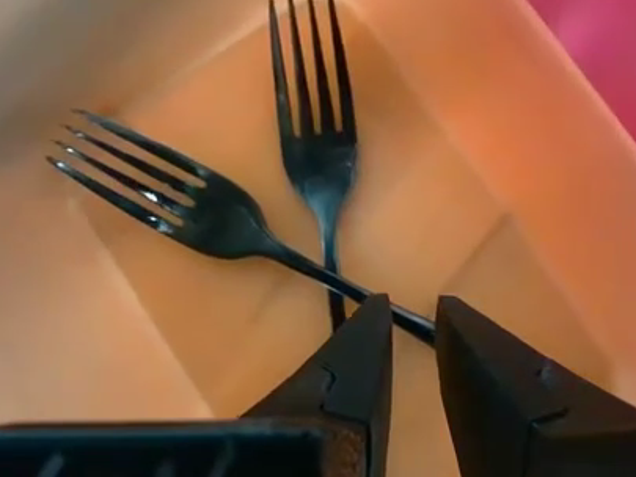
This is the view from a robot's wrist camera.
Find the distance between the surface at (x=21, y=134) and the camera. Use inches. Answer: Around 5.6 in
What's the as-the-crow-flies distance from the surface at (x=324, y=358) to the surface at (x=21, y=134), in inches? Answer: Around 4.4 in
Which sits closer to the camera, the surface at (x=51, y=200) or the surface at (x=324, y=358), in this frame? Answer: The surface at (x=324, y=358)
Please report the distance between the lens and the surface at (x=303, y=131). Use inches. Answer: Around 6.1 in
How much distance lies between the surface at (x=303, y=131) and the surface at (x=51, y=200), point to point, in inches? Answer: Around 2.9 in
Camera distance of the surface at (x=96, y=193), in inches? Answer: Around 6.1 in
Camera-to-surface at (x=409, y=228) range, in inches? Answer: Around 6.1 in
